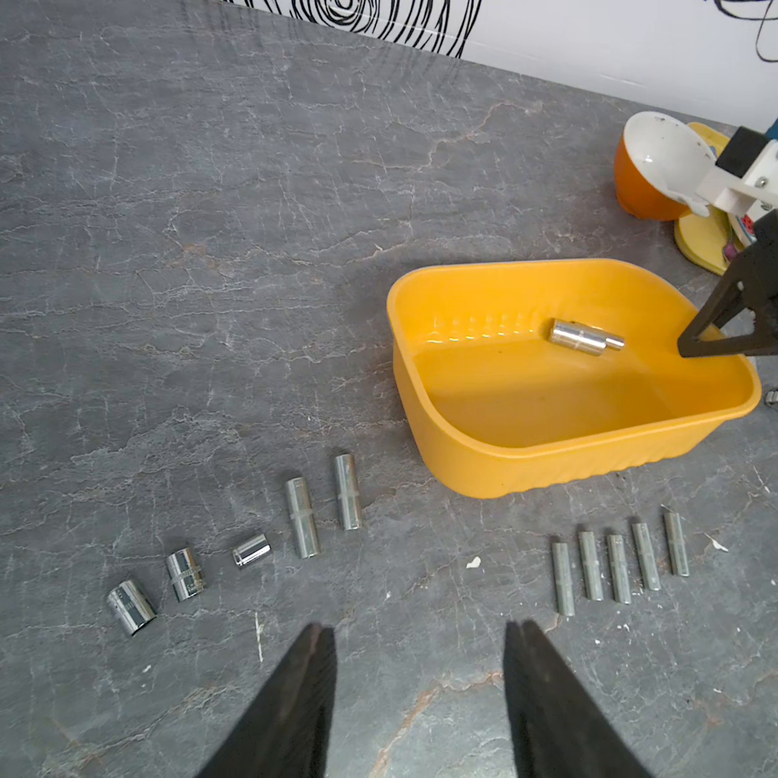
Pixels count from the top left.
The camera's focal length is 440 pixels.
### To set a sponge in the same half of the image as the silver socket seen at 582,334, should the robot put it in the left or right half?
Right.

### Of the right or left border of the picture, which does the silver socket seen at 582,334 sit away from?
Left.

